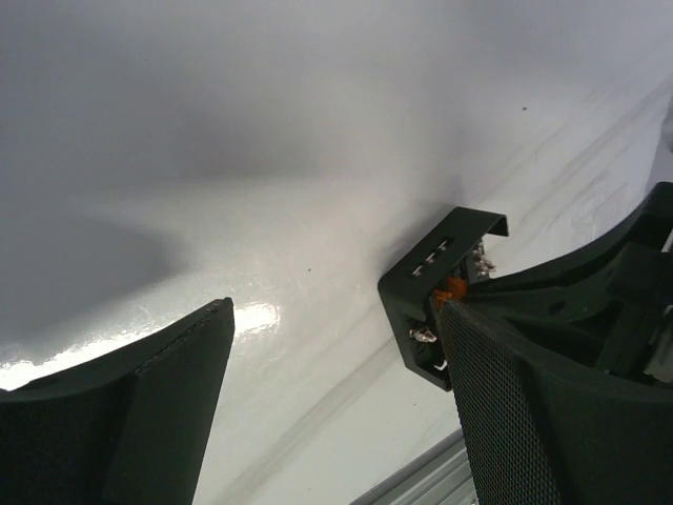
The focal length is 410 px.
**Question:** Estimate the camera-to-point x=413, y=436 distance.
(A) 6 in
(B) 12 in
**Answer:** B

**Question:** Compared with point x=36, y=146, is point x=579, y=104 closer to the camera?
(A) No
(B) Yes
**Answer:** A

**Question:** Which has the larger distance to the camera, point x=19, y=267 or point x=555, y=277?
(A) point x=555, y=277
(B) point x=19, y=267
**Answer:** A

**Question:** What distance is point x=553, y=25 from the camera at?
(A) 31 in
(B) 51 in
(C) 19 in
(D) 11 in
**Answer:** D

